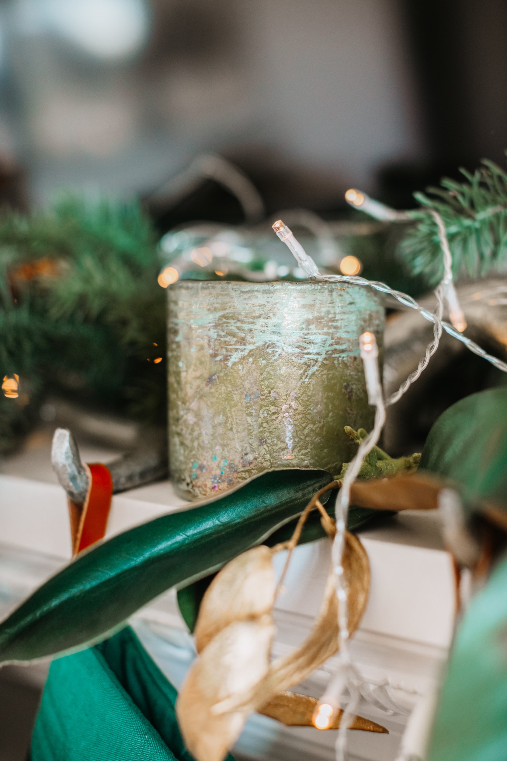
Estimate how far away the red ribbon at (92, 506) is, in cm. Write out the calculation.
Endpoints: (92, 463), (75, 554)
True size ≈ 5.6 cm
Size in pixels = √((92 − 75)² + (554 − 463)²) = 93 px
Focal length ≈ 520 px
Distance from the camera = focal length × true size ÷ size in pixels = 520 × 5.6 ÷ 93 = 31.3 cm
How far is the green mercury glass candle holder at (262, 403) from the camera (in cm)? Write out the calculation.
Endpoints: (217, 279), (217, 494)
True size ≈ 11.1 cm
Size in pixels = 494 − 279 = 215 px
Distance from the camera = focal length × true size ÷ size in pixels = 520 × 11.1 ÷ 215 = 26.8 cm
